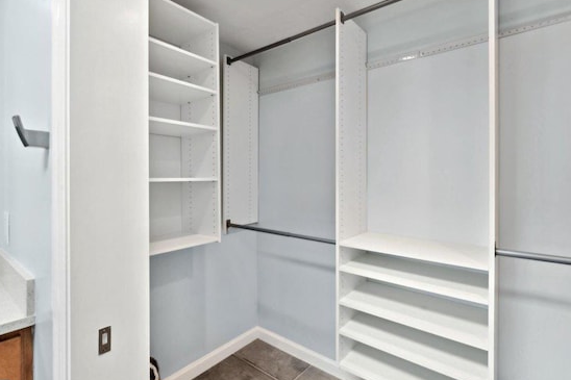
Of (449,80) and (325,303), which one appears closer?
(449,80)

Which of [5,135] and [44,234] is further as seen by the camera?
[5,135]

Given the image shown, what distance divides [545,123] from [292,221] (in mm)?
1564

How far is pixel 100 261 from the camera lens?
91 cm

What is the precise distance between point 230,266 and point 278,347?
777 mm

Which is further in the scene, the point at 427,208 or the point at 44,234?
the point at 427,208

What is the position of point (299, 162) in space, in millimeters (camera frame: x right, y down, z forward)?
(103, -212, 2245)

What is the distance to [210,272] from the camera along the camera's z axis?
218cm

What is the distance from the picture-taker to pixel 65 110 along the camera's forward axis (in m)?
0.82

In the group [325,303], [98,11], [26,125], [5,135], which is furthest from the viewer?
[325,303]

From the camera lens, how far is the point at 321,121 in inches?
83.7

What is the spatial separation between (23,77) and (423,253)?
76.2 inches

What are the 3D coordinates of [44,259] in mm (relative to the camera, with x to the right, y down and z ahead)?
(-834, 240, 967)

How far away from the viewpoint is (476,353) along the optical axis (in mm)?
1461

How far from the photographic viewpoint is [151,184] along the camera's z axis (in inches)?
70.8

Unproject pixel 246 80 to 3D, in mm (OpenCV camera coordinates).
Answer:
(-321, -887, 2310)

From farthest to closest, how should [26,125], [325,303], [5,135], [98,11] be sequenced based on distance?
[325,303] → [5,135] → [26,125] → [98,11]

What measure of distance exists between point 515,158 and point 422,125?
46 centimetres

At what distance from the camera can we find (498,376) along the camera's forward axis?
1564mm

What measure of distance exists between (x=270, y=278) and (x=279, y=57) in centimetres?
183

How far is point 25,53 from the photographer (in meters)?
1.10

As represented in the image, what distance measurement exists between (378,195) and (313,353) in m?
1.30

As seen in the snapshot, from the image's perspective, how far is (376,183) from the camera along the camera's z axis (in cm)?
188
